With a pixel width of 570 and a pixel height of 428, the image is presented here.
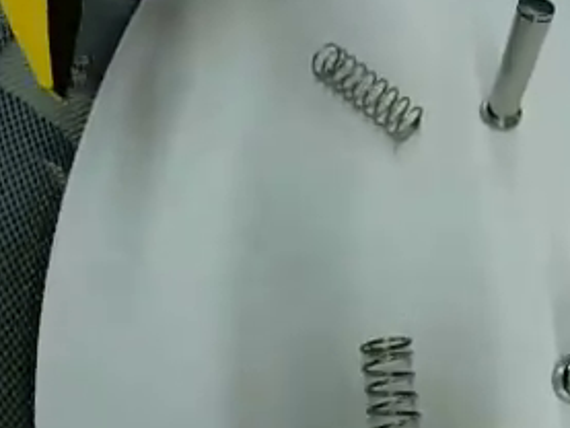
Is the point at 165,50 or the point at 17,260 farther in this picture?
the point at 165,50

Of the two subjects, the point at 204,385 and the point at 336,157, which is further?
the point at 336,157

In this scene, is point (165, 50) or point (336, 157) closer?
point (336, 157)

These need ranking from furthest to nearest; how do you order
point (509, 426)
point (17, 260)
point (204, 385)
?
point (17, 260)
point (204, 385)
point (509, 426)

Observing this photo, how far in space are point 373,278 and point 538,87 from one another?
11.2cm

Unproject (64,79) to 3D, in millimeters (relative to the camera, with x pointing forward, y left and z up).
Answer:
(105, 61, 38)

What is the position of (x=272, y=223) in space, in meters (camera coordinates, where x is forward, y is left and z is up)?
(0.157, 0.004, -0.003)

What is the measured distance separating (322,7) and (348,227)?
0.13 m

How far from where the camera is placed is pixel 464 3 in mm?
193

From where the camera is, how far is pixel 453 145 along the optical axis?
0.15 meters

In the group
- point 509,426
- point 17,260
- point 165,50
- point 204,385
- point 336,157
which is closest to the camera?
point 509,426

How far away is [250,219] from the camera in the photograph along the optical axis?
159 mm

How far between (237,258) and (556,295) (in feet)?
0.36

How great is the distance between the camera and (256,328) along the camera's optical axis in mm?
141

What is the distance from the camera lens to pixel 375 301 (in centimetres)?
13.6

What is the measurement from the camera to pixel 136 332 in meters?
0.15

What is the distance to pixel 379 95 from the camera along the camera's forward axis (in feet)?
0.55

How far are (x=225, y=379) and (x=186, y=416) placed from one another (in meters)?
0.02

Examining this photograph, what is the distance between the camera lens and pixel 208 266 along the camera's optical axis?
0.509ft

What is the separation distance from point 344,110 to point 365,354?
0.318ft

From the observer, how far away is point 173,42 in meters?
0.22

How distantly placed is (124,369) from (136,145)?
0.10m

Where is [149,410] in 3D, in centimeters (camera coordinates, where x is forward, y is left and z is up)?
(13.7, 5.1, -6.5)
